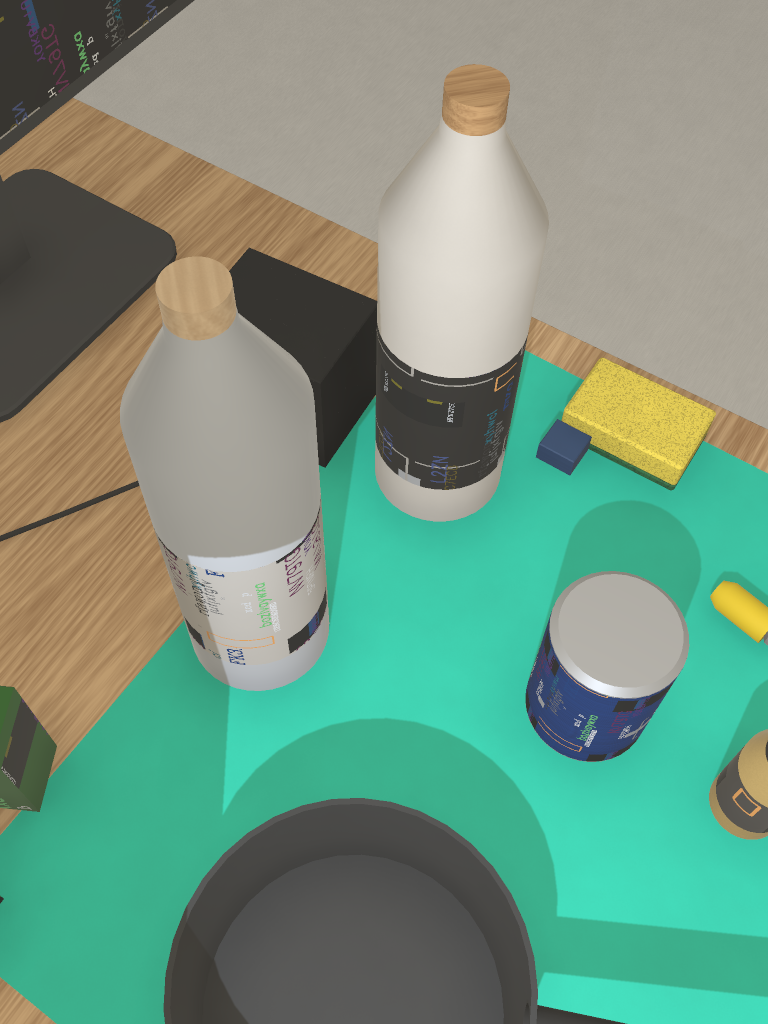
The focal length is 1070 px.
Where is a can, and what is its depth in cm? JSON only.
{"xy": [605, 664], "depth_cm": 55.6}
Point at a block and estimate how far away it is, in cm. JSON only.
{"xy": [563, 447], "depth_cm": 74.0}
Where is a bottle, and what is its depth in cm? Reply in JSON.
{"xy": [231, 481], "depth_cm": 46.4}
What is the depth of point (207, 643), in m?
0.62
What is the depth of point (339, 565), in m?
0.71
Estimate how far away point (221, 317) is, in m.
0.42
